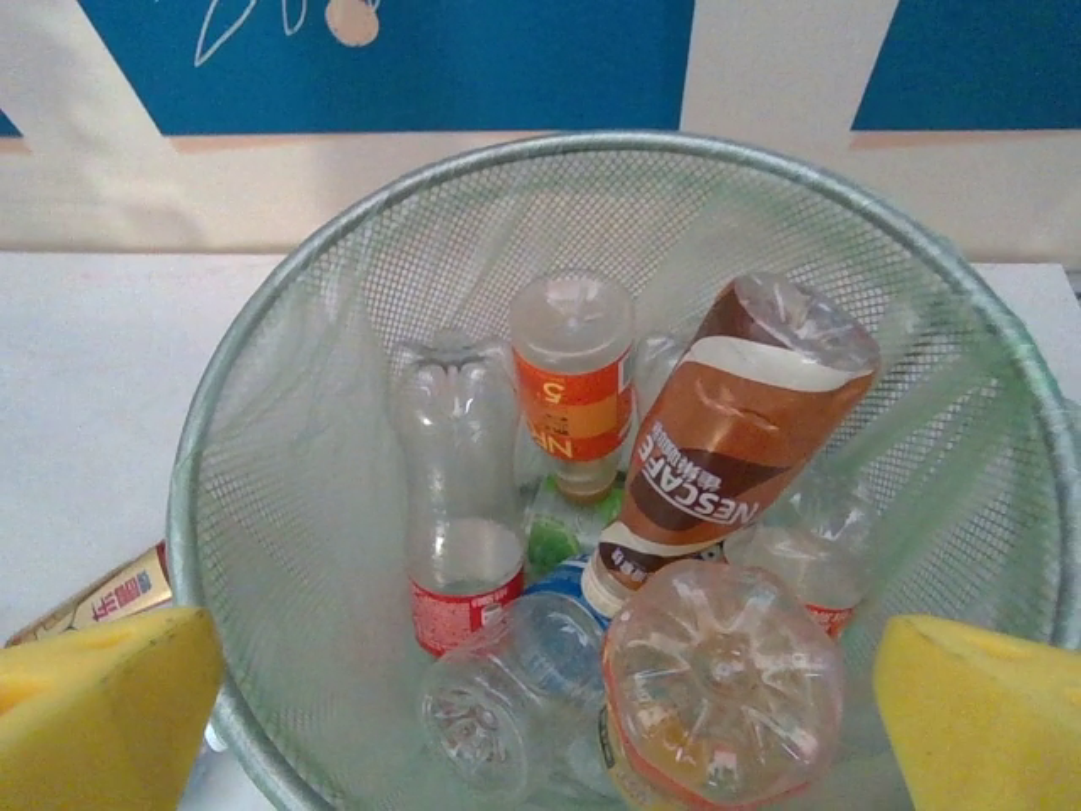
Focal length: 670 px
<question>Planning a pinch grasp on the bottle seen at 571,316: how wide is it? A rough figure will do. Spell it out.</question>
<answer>two inches</answer>
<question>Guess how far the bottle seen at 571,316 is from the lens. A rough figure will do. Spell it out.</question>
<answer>twelve inches</answer>
